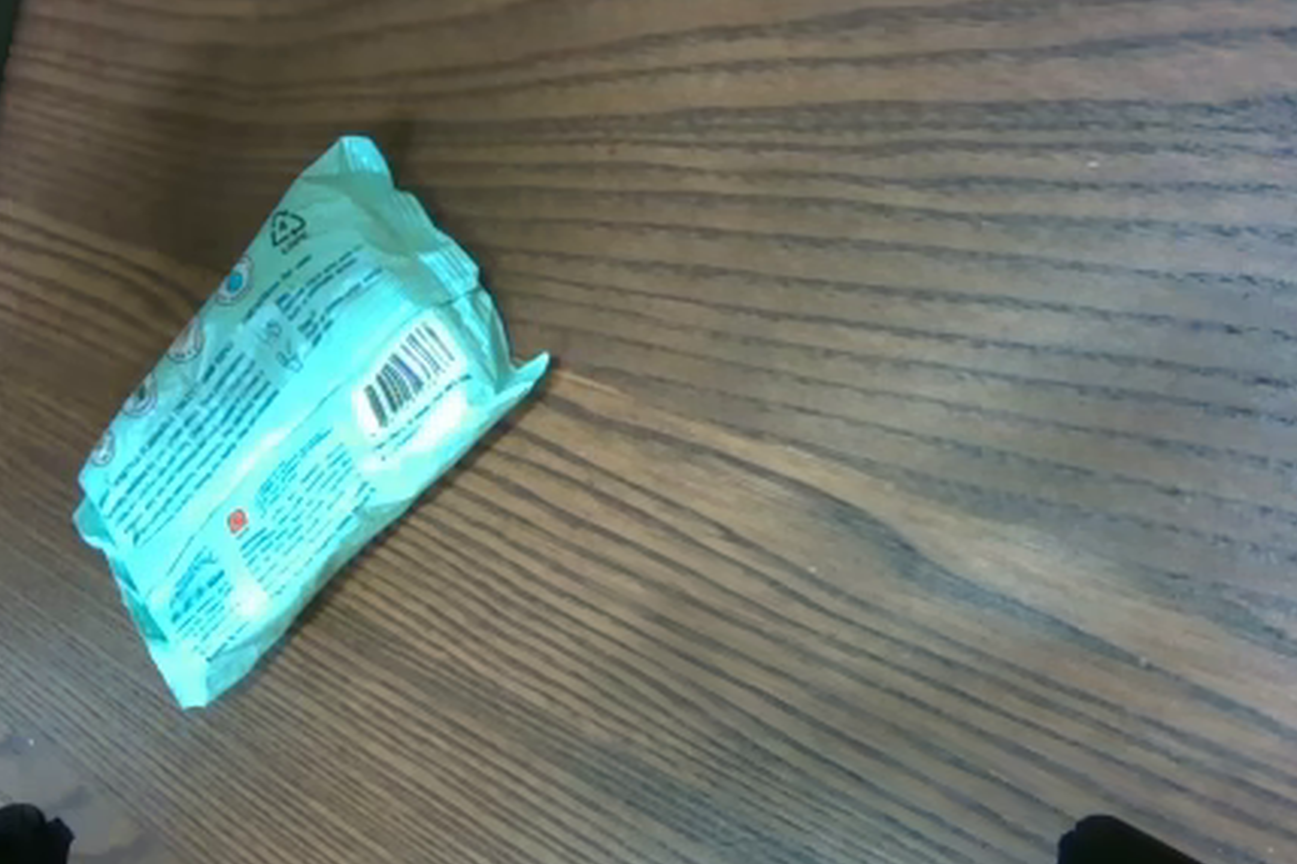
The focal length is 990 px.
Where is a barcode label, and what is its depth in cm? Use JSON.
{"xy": [422, 365], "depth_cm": 21.4}
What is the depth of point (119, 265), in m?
0.297
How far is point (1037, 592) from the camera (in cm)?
17.2
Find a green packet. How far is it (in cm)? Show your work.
Location: (334, 380)
Edges: (185, 332), (382, 529)
Size in pixels = √((382 - 185)² + (529 - 332)²) = 279 px
Actual size ≈ 6.8 cm
Distance = focal length · actual size / size in pixels = 990 · 6.8 / 279 = 24.1 cm
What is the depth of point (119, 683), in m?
0.293
